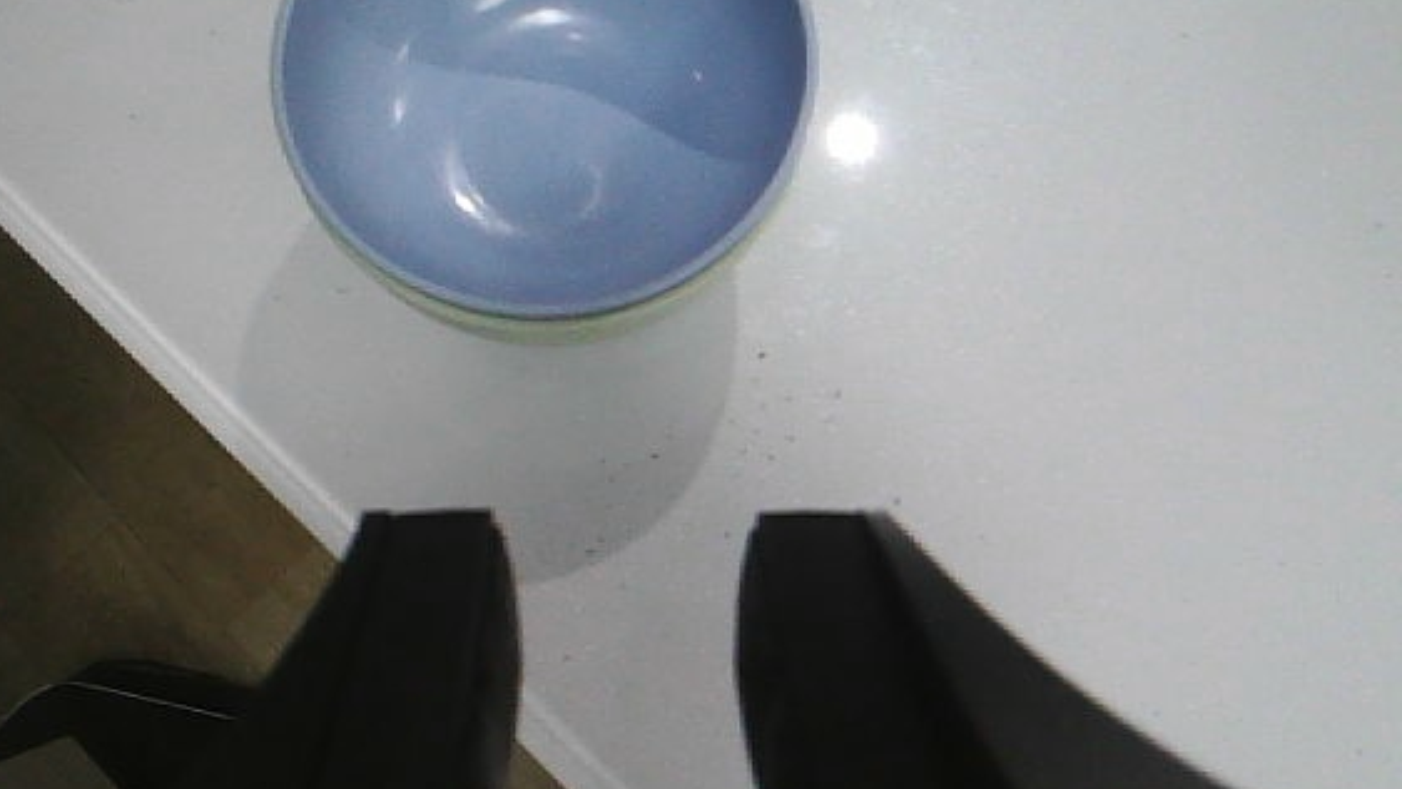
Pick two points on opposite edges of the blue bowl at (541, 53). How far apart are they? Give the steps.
Actual size: about 13.3 cm
Opposite edges: (275, 72), (808, 72)
Size in the image = 808 - 275 = 533 px
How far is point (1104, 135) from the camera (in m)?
0.379
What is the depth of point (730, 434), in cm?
33.8
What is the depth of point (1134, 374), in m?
0.346
